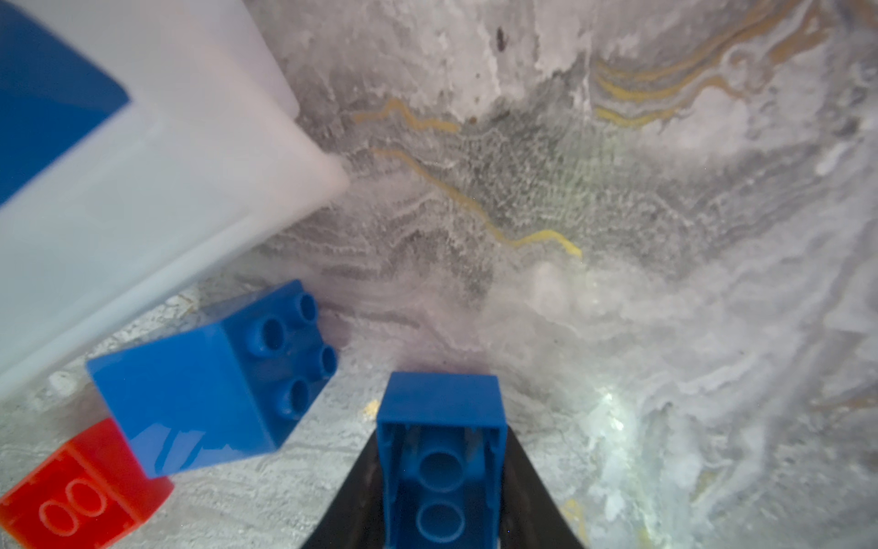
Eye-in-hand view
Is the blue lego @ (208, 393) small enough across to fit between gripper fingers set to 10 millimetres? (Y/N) N
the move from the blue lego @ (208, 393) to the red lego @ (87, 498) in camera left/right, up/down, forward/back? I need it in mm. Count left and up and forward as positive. (+60, -42, +29)
